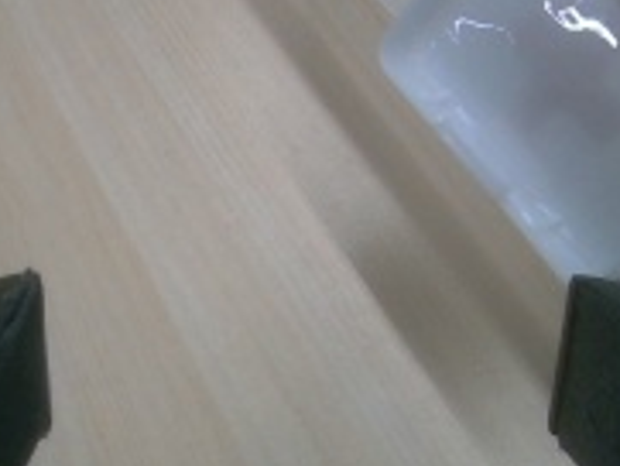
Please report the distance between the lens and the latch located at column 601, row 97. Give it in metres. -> 0.140 metres
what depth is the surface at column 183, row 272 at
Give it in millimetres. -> 197 millimetres
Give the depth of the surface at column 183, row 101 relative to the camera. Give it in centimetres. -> 22.1 centimetres
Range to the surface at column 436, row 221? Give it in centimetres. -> 20.5 centimetres
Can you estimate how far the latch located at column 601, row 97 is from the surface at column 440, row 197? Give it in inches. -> 2.8 inches
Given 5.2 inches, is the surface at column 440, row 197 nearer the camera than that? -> nope
